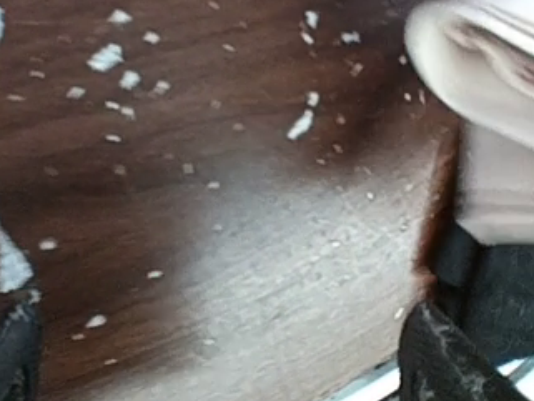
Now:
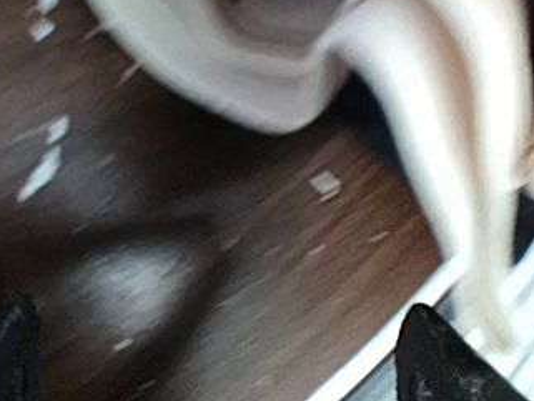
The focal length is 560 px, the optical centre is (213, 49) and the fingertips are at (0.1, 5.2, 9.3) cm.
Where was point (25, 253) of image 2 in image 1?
[286, 171]
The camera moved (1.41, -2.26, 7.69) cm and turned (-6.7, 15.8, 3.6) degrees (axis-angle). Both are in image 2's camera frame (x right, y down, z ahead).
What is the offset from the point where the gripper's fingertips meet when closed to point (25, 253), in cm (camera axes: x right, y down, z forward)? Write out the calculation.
Same point in image 1: (286, 171)
Lens distortion: too large to triangulate
Estimated depth ≈ 10.5 cm
Right of the camera ≈ -3.8 cm
Down from the camera ≈ 4.2 cm
From the fingertips = (right, down, depth) - fingertips = (-3.8, 4.2, 10.5) - (0.1, 5.2, 9.3) = (-3.9, -1.0, 1.2) cm
Between the fingers? maybe
